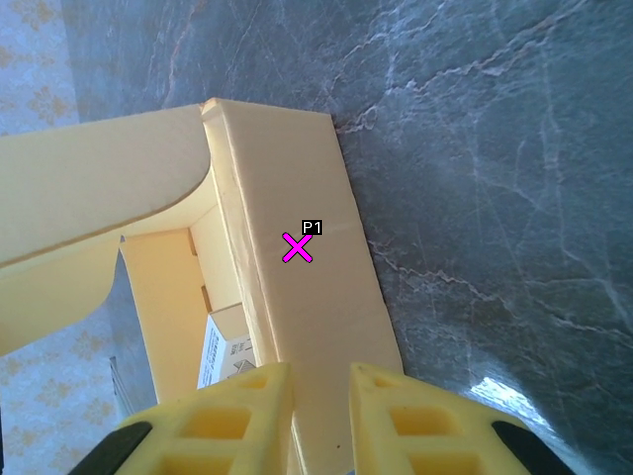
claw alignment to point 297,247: 0.7 centimeters to the left, 2.3 centimeters up
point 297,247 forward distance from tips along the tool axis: 2.4 centimeters
